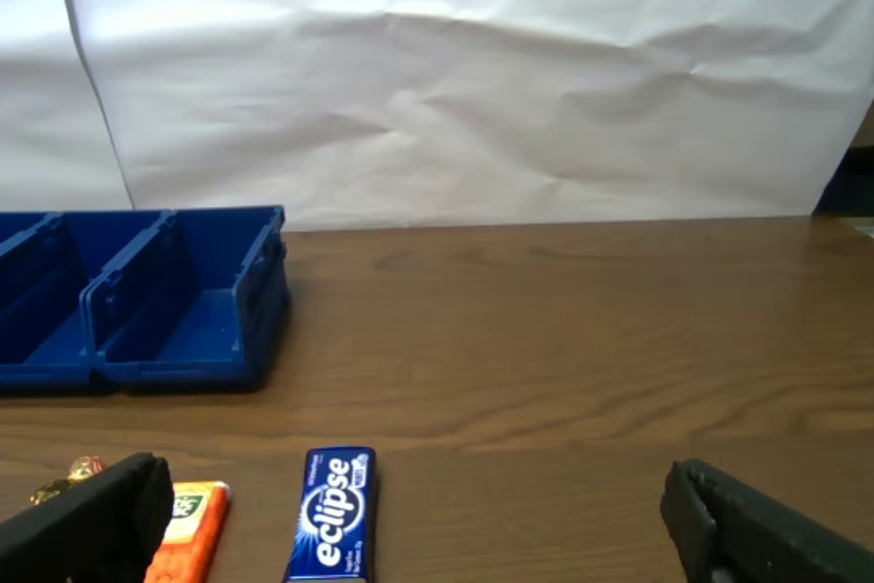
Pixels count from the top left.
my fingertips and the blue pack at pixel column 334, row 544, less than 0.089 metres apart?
No
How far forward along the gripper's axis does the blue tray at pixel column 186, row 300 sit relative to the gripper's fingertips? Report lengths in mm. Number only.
331
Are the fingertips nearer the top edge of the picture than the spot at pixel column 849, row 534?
Yes
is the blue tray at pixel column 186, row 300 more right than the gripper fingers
No
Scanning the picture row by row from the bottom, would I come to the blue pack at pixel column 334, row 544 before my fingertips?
Yes
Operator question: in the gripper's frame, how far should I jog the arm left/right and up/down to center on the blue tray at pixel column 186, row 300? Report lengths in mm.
left 214, down 150
